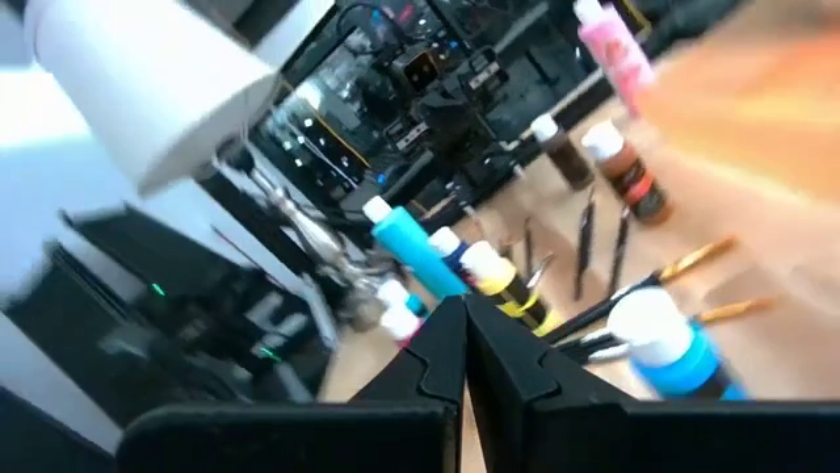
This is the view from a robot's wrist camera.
Looking at the brown bottle seen at (620, 163) and the white cap seen at (646, 322), what sits nearer the lens is the white cap.
The picture puts the pink bottle seen at (608, 38) at a depth of 52.0cm.
